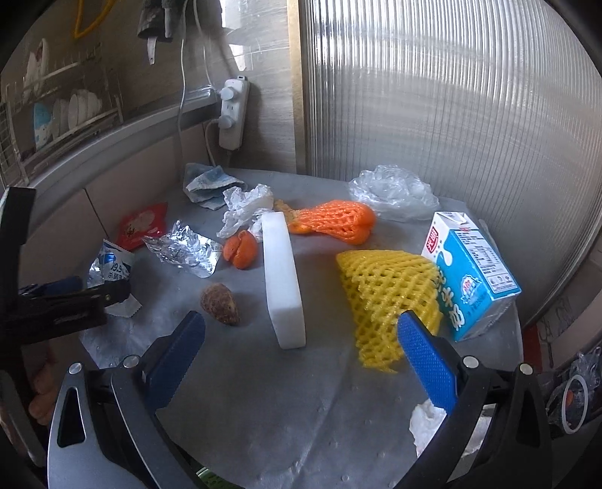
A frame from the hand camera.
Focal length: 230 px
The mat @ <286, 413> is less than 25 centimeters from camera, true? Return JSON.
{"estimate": true}
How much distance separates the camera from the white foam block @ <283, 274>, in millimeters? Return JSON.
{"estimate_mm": 143}
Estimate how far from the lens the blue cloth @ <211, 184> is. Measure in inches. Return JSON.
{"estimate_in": 13.2}
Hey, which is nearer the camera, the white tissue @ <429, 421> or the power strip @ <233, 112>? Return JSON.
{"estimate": "white tissue"}
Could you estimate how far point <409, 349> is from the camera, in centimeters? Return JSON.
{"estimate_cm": 9.1}
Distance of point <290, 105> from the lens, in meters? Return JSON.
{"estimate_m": 0.399}
